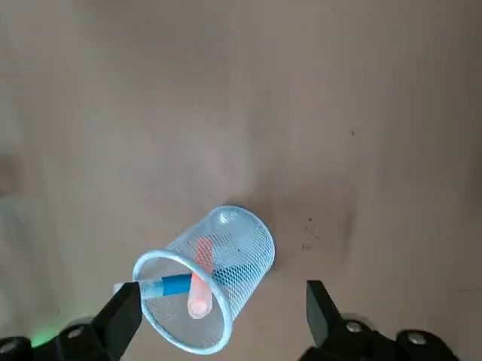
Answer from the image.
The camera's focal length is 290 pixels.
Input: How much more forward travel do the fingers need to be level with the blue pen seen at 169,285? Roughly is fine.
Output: 7 cm
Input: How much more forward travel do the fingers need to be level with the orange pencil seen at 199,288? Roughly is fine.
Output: 4 cm
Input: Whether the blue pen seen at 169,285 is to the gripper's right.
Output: no
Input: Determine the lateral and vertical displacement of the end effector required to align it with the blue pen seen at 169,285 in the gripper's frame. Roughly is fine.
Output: 5 cm to the left, 4 cm down
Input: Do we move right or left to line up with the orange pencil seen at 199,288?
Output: left
